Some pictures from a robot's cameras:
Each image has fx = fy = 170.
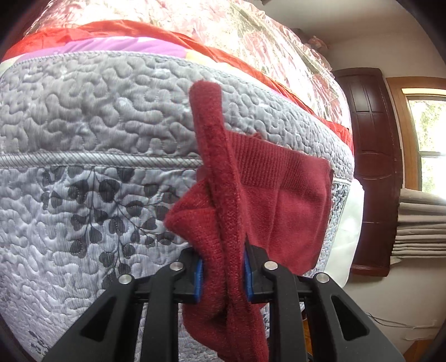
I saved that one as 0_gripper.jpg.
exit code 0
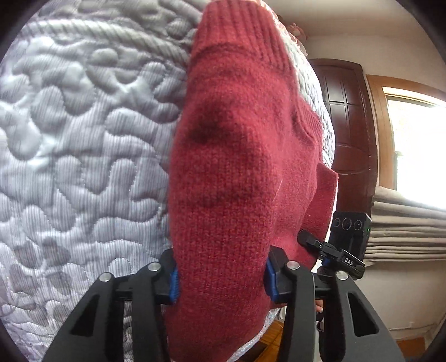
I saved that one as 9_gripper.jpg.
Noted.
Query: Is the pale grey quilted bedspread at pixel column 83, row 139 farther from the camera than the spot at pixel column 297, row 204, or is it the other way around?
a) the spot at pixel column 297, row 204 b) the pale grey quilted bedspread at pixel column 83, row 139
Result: a) the spot at pixel column 297, row 204
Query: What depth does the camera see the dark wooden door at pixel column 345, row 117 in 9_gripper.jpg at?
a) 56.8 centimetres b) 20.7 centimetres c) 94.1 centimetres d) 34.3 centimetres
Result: c) 94.1 centimetres
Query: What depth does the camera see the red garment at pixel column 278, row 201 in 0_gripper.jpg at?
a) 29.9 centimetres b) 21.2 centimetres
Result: a) 29.9 centimetres
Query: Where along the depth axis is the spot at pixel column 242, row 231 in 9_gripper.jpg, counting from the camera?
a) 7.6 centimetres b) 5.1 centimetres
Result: a) 7.6 centimetres
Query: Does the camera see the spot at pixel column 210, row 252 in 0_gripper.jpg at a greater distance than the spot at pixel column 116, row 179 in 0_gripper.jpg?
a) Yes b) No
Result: b) No
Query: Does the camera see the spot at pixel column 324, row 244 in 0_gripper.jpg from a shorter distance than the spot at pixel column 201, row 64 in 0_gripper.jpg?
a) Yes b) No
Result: b) No
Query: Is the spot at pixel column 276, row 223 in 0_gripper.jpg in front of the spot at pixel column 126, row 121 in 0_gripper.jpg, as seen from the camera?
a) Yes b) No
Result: b) No
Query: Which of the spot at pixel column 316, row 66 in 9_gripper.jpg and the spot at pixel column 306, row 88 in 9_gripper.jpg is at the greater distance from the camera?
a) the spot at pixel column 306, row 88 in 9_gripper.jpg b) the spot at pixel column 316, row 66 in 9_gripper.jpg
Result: b) the spot at pixel column 316, row 66 in 9_gripper.jpg
